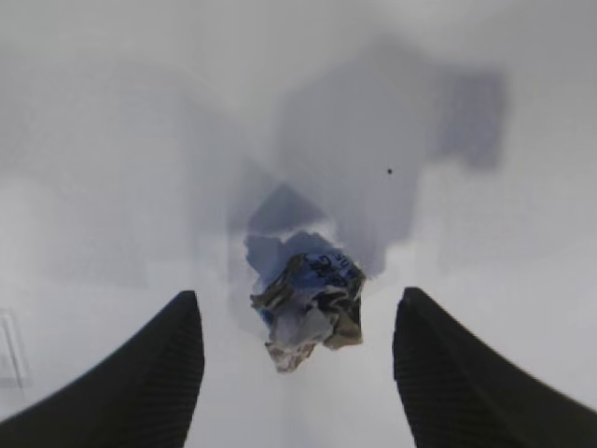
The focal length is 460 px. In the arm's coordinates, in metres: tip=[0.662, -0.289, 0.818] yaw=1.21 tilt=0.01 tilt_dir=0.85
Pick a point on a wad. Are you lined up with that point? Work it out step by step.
Wad: at (310, 308)
Going straight down, the gripper lands at: (295, 297)
Gap right in the image ≈ 0.004 m
Gap up in the image ≈ -0.002 m
Image right, in the arm's axes = (cos(yaw), sin(yaw)) = (cos(1.21), sin(1.21)) = (0.353, 0.936)
Image up, in the arm's axes = (-sin(yaw), cos(yaw)) = (-0.936, 0.353)
Move = gap right × image right + gap up × image up = 0.004 × (0.353, 0.936) + (-0.002) × (-0.936, 0.353) = (0.003, 0.003) m
Target = tip + move = (0.662, -0.289) + (0.003, 0.003) = (0.665, -0.286) m
Length of the move = √(0.003² + 0.003²) = 0.004 m
Lined up (within 0.02 m)? 0.004 < 0.02, so yes
